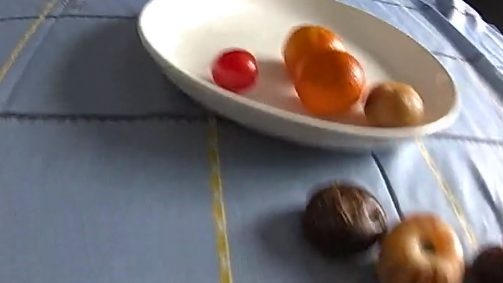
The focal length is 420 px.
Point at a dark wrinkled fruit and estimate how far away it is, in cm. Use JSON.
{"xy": [342, 217], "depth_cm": 19.7}
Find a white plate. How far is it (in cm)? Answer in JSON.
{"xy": [194, 22], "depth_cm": 33.8}
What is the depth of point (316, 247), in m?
0.208
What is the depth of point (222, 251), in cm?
20.0
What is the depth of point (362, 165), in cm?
25.9
